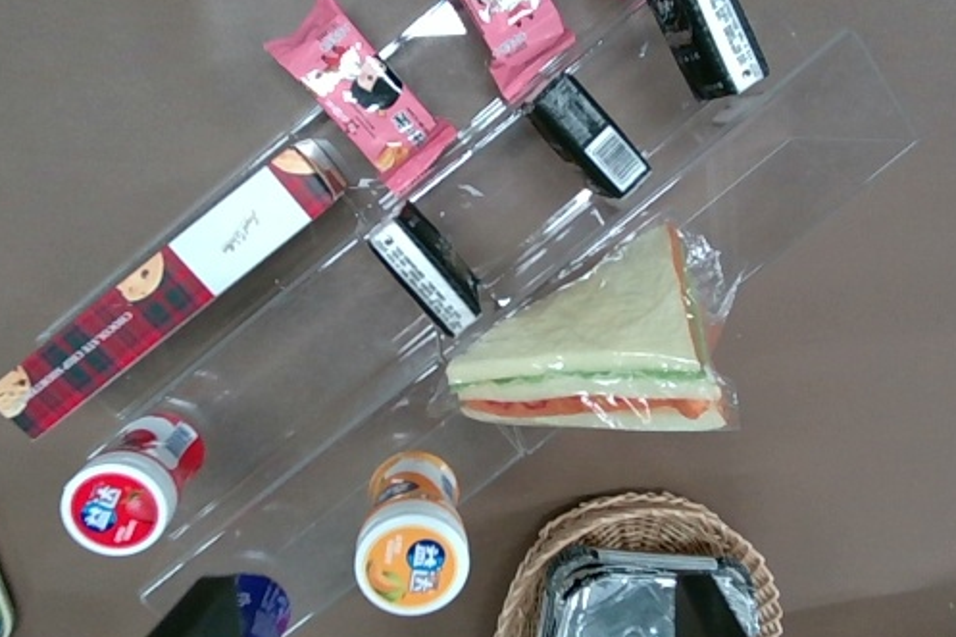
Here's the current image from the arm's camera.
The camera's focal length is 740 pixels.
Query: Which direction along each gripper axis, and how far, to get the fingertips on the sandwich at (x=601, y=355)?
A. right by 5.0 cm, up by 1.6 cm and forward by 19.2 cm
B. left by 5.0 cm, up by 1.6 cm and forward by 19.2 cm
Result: A.
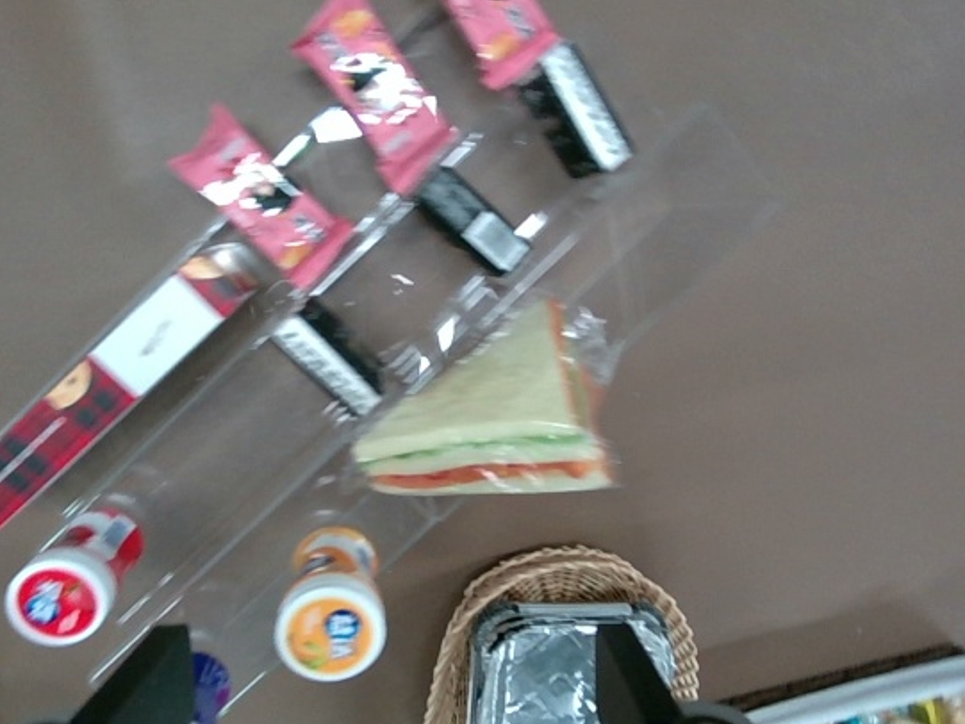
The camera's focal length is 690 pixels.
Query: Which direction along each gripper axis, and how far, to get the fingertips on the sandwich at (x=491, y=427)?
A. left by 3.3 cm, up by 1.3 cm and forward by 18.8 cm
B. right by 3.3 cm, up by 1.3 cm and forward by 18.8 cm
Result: B.
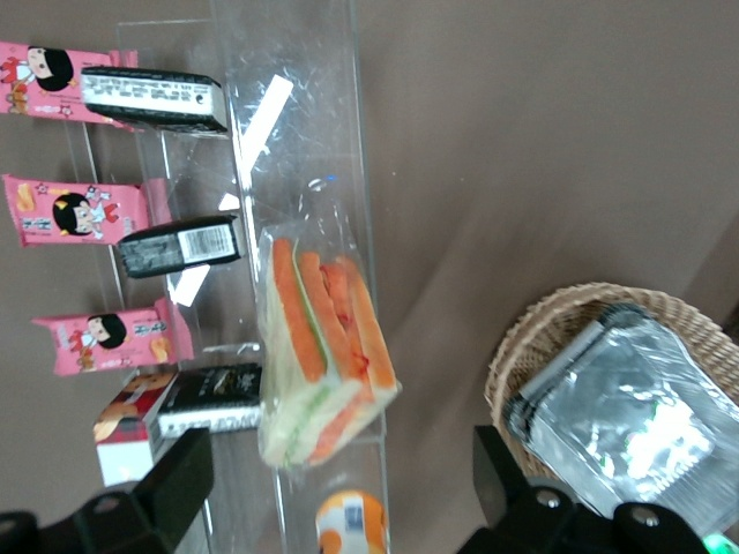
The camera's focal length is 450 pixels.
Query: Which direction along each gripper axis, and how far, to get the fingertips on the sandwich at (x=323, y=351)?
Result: Left by 1.3 cm, up by 1.6 cm and forward by 4.1 cm
